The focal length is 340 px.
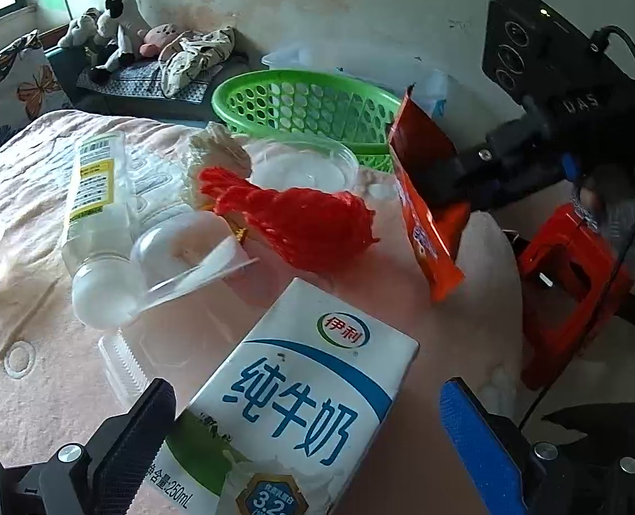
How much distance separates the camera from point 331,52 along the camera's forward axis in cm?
94.0

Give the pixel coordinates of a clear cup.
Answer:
[173,265]

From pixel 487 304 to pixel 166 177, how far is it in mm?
275

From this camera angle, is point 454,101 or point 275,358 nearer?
point 275,358

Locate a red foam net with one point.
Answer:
[296,219]

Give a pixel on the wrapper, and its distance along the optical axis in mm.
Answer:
(439, 250), 149 mm

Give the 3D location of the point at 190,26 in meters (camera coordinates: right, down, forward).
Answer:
(-0.457, -0.876, 1.006)

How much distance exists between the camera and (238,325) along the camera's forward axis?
0.597 feet

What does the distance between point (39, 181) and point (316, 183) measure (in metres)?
0.296

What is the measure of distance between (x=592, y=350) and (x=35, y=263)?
55.70 inches

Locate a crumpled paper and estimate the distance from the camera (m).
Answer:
(217, 153), 0.211 m

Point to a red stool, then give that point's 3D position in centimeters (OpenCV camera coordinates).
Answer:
(569, 287), at (89.6, 8.5, 97.4)

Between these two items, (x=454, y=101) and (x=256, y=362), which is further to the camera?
(x=454, y=101)

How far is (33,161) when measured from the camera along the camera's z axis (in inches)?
11.94

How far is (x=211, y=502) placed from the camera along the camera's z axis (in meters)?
0.085

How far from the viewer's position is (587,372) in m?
0.851

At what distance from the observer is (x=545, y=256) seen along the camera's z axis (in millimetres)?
814

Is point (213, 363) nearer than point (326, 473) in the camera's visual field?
No

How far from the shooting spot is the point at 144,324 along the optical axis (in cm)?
17.5

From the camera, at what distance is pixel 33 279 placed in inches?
7.31

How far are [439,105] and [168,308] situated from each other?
29.94 inches

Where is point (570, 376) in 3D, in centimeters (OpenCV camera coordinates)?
(83.3, 36.4, 84.6)

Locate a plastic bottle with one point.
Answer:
(95, 209)
